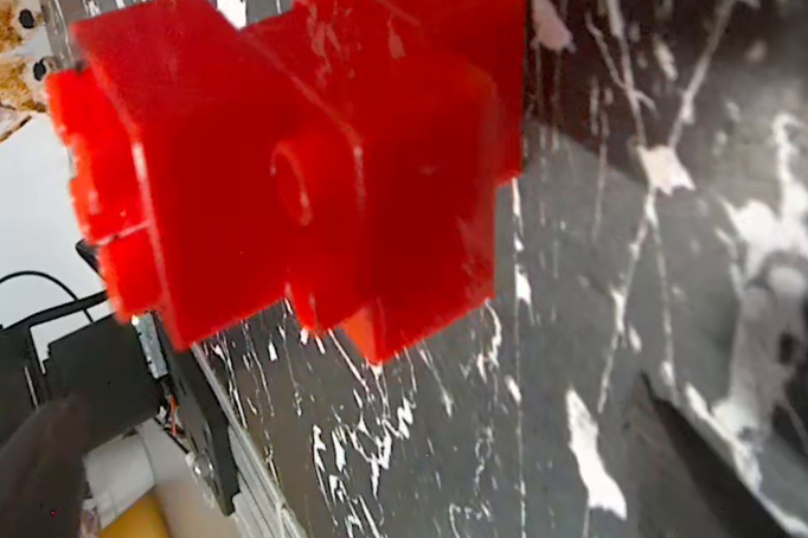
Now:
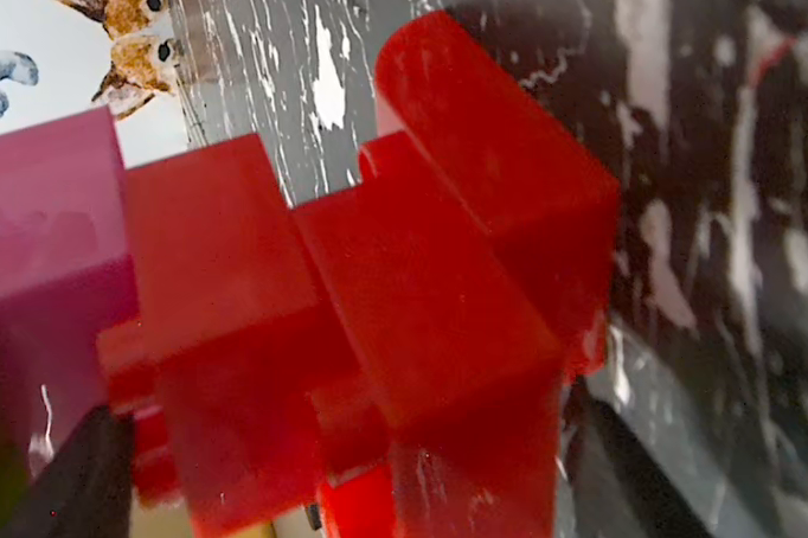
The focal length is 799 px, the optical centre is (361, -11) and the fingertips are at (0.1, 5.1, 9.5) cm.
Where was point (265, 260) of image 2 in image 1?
[225, 59]
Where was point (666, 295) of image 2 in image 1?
[547, 28]
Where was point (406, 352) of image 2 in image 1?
[359, 95]
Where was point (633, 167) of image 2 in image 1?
out of view
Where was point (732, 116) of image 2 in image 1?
out of view
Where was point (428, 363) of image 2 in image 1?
[379, 100]
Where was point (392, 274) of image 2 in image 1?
[338, 46]
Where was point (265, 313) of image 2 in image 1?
[232, 91]
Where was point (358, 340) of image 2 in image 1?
[315, 95]
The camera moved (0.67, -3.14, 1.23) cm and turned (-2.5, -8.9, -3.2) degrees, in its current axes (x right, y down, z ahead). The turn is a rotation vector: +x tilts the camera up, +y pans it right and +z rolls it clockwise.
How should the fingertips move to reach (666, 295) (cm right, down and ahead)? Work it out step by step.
In image 1: (547, 28)
Lens distortion: small
Without the rotation = (547, 28) rotated by (2.5, 8.9, 3.2) degrees = (682, 9)
Shift in y = 9 - 295 = -286 px
Pixels from centre = 9 - (-11) = 20 px
Depth = (focal length · move down - pixels from centre · move ahead) / shift = (799 · (-3.14) - 20 · 1.23) / (-286) = (-2508.86 - 24.6) / (-286) = -2533.46 / (-286) = 8.9 cm
Right of the camera ≈ 3.4 cm
Down from the camera ≈ 3.2 cm
Offset = (right, down, depth) - fingertips = (3.4, 3.2, 8.9) - (0.1, 5.1, 9.5) = (3.3, -1.9, -0.6) cm
If I closed now, would that point be between the fingertips? no
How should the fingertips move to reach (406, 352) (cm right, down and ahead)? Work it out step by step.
In image 1: (359, 95)
Lens distortion: small
Without the rotation = (359, 95) rotated by (2.5, 8.9, 3.2) degrees = (479, 64)
Shift in y = 64 - 352 = -288 px
Pixels from centre = 64 - (-11) = 75 px
Depth = (focal length · move down - pixels from centre · move ahead) / shift = (799 · (-3.14) - 75 · 1.23) / (-288) = (-2508.86 - 92.25) / (-288) = -2601.11 / (-288) = 9.0 cm
Right of the camera ≈ 0.5 cm
Down from the camera ≈ 3.8 cm
Offset = (right, down, depth) - fingertips = (0.5, 3.8, 9.0) - (0.1, 5.1, 9.5) = (0.4, -1.3, -0.5) cm
If I closed now, would that point be between the fingertips? maybe
